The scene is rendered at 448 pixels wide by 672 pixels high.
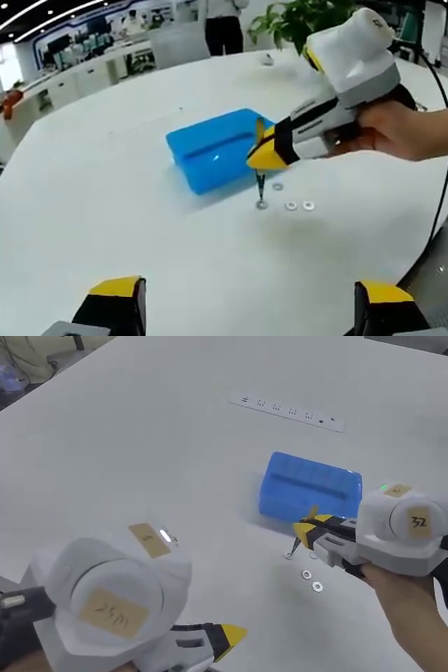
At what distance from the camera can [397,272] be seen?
7.45 inches

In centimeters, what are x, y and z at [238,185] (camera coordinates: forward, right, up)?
(34.1, 2.2, -2.6)

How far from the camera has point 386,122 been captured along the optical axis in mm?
166

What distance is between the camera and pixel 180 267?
24.7cm

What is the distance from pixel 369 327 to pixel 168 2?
574.1 centimetres

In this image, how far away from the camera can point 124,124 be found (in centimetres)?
57.3

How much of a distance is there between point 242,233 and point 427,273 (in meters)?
0.246

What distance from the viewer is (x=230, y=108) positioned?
559 mm

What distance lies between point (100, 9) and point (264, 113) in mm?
5505

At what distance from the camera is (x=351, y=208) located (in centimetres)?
27.6

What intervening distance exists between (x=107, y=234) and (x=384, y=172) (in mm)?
449

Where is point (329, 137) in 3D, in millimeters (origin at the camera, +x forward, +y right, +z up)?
(195, 96, 28)

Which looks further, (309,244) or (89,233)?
(89,233)

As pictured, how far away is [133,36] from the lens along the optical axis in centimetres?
427.3

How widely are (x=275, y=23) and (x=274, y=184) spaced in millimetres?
579

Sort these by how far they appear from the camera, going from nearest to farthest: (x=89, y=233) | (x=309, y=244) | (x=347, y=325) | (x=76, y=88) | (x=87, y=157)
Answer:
(x=347, y=325)
(x=309, y=244)
(x=89, y=233)
(x=87, y=157)
(x=76, y=88)

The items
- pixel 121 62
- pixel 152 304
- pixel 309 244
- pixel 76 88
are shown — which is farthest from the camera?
pixel 121 62

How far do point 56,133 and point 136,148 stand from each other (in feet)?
1.439

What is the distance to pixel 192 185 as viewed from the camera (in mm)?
324

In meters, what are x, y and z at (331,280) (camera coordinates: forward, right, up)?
(0.207, 0.112, -0.122)

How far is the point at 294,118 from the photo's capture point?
0.239 m
